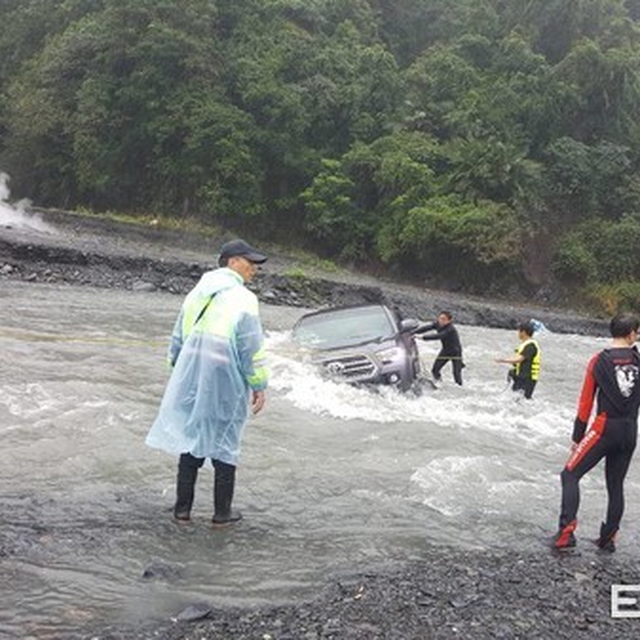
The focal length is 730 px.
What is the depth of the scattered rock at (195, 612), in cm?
376.6
